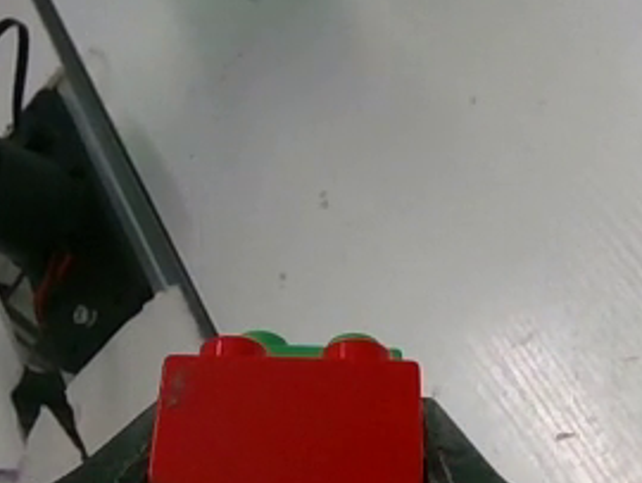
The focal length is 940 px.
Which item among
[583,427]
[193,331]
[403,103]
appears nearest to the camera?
[583,427]

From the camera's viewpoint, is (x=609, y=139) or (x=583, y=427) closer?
(x=583, y=427)

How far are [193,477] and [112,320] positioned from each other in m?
0.40

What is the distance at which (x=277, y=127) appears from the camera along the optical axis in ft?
1.55

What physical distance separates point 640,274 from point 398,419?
0.24 meters

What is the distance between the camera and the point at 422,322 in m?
0.38

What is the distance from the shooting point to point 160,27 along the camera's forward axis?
1.861ft

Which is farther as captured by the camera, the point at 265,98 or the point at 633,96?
the point at 265,98

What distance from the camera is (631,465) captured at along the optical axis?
310 millimetres

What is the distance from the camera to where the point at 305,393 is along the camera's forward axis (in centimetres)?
11.3

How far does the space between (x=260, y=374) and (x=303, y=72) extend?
0.37 metres

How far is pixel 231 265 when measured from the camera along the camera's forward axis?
18.28 inches

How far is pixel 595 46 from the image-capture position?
14.57 inches

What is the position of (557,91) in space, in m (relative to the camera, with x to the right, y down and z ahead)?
(0.094, -0.059, 0.374)

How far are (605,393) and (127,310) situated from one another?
10.44 inches

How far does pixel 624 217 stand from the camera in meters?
0.34

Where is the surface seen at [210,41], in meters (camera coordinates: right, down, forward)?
(-0.062, -0.111, 0.530)

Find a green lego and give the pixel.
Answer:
(288, 350)
